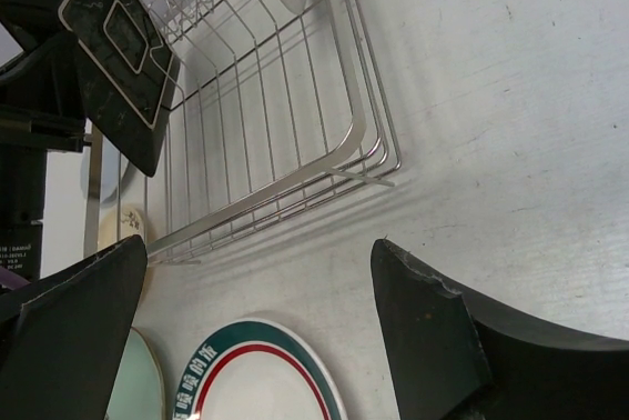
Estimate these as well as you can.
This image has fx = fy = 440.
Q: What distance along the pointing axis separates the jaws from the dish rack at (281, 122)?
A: 0.259 metres
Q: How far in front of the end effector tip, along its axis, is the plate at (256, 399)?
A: 0.022 metres
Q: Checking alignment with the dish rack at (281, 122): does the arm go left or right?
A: right
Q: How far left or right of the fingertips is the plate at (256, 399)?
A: left by 0.010 metres
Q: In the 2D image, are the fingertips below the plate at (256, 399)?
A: no
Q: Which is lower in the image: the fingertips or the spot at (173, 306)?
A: the spot at (173, 306)
